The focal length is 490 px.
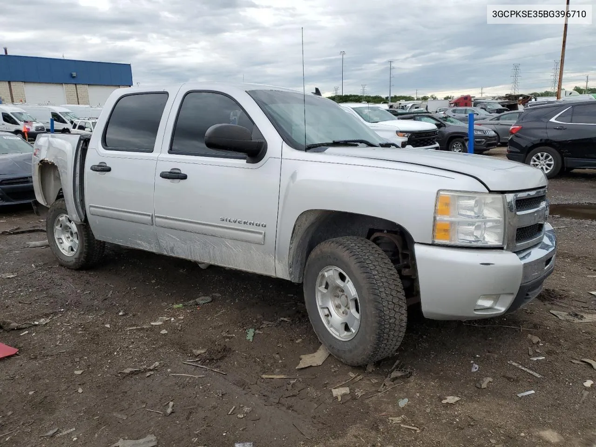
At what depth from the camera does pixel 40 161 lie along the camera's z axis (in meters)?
5.25

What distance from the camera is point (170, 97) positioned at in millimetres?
4113

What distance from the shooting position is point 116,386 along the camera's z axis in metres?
3.01

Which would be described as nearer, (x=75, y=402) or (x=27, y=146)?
(x=75, y=402)

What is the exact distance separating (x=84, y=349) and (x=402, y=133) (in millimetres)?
9779

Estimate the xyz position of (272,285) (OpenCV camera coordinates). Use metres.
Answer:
(-0.25, 0.60, 4.67)

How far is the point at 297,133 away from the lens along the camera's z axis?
11.5ft

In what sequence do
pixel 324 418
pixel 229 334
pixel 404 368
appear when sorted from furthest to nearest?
pixel 229 334 > pixel 404 368 > pixel 324 418

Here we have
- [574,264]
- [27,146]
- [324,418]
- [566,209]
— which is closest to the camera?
[324,418]

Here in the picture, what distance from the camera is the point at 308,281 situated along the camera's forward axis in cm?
328

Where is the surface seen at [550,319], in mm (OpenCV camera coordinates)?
(1952, 744, 3762)

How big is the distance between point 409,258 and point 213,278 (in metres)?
2.43

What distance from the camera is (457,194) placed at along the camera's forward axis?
267 centimetres

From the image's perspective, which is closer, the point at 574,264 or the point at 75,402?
the point at 75,402

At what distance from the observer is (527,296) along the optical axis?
2891mm

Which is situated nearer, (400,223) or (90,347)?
(400,223)

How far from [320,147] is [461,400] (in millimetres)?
1870

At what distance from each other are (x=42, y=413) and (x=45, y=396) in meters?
0.19

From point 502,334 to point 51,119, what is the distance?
813 inches

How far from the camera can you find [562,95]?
3931 centimetres

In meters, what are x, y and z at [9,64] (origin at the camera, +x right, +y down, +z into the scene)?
(-28.32, -15.54, 47.62)

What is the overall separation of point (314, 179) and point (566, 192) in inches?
326

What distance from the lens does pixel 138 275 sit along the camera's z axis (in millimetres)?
5070
